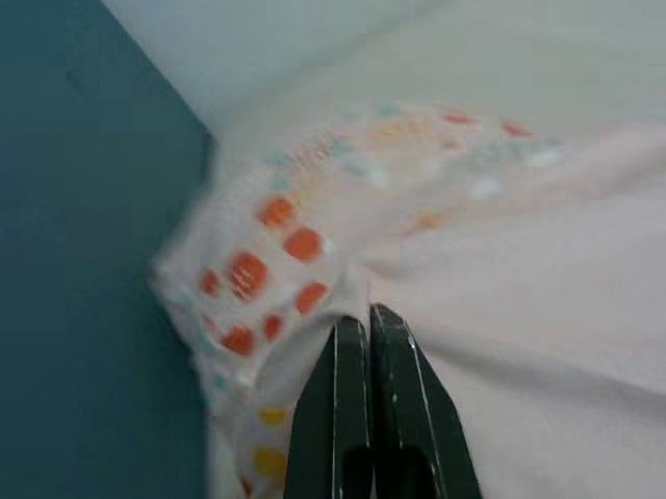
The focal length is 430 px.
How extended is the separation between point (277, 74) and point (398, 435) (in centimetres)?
87.2

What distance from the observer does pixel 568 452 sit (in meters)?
0.089

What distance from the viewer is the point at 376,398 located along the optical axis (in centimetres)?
7.7

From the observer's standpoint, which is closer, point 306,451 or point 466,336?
point 306,451

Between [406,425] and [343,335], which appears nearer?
[406,425]

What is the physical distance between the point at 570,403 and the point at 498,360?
1.8 centimetres

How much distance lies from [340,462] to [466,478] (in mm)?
19

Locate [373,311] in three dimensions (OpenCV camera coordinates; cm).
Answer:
(0.9, 1.5, 10.2)

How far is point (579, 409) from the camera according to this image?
9.5 centimetres

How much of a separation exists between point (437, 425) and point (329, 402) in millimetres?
19

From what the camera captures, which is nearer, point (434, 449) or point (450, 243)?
point (434, 449)

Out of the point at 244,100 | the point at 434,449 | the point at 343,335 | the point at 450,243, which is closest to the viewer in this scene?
the point at 434,449

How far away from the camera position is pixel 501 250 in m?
0.127

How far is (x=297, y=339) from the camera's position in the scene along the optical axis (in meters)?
0.117

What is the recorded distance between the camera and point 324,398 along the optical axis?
0.258 ft

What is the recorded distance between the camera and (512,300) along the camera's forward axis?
0.384ft

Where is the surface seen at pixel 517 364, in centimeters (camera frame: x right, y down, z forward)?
(4.5, 2.9, 10.4)

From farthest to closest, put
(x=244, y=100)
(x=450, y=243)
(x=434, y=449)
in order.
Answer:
1. (x=244, y=100)
2. (x=450, y=243)
3. (x=434, y=449)

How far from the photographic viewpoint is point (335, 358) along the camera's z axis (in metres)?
0.088

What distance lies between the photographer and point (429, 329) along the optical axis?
11.5cm

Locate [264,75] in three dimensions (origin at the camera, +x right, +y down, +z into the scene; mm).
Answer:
(-142, -344, 839)
